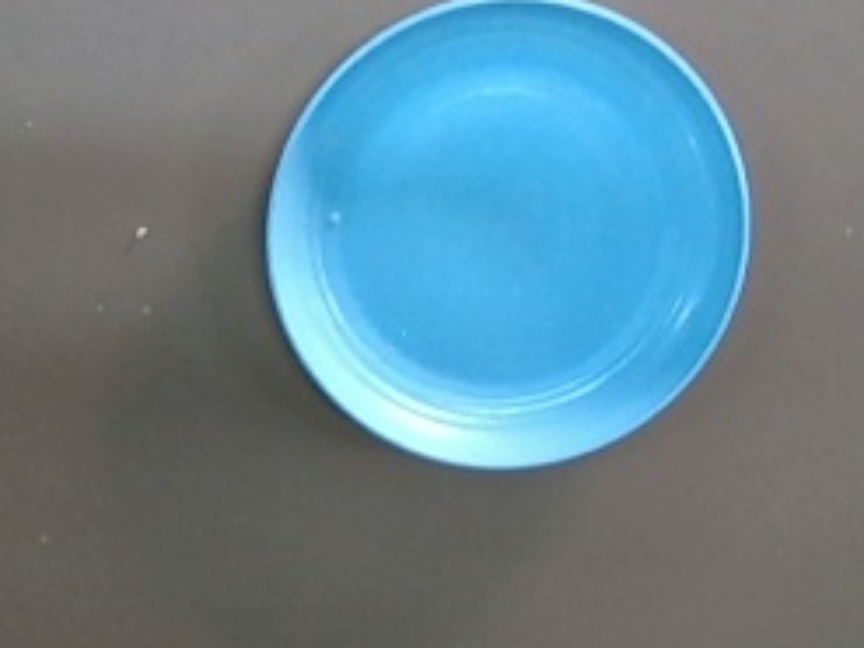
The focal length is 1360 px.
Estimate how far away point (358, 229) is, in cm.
56.6
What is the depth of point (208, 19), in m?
0.552
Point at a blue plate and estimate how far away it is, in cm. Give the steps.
Location: (505, 197)
Edge pixels: (267, 231), (746, 231)
Apparent size = 746 - 267 = 479 px
Real size ≈ 19.9 cm
Distance = focal length · real size / apparent size = 1360 · 19.9 / 479 = 56.5 cm
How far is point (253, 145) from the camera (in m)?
0.563
